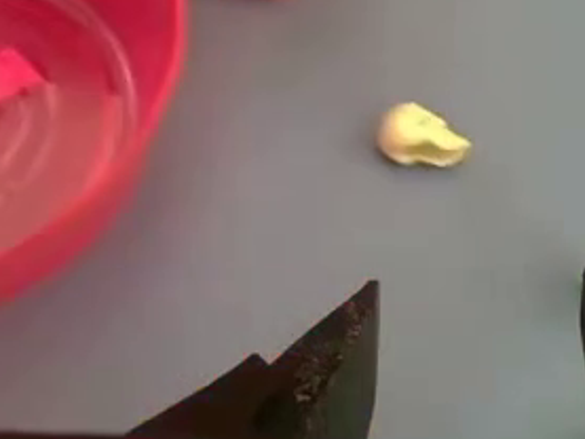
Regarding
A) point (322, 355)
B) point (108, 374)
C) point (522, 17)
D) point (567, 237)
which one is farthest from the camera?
point (522, 17)

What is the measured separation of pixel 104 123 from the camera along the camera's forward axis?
0.179 m

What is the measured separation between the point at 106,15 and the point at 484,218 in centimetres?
11.4

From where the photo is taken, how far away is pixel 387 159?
188 millimetres

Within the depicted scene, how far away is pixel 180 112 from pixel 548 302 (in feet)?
0.362

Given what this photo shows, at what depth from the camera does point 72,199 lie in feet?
0.562

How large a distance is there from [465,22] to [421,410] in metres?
0.120

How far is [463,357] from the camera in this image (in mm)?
170

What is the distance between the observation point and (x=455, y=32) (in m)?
0.207

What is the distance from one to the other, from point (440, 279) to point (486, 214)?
0.081 feet

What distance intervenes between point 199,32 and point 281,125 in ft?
0.119

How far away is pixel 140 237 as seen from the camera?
0.172 meters

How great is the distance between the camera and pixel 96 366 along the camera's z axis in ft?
0.526

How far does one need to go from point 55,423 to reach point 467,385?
0.093m

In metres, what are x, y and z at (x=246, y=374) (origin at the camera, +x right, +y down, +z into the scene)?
(-0.004, 0.016, 0.072)

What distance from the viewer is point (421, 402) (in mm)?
165

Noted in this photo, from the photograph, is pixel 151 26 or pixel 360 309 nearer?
pixel 360 309

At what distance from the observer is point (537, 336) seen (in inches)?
6.86

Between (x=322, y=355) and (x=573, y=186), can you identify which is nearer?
(x=322, y=355)

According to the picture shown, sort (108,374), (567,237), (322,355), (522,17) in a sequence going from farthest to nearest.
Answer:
1. (522,17)
2. (567,237)
3. (108,374)
4. (322,355)

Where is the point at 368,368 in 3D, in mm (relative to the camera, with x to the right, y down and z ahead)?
(10, 20, 91)

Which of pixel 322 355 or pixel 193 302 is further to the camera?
pixel 193 302

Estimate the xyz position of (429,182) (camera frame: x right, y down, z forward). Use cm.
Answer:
(3.8, -1.0, 18.7)
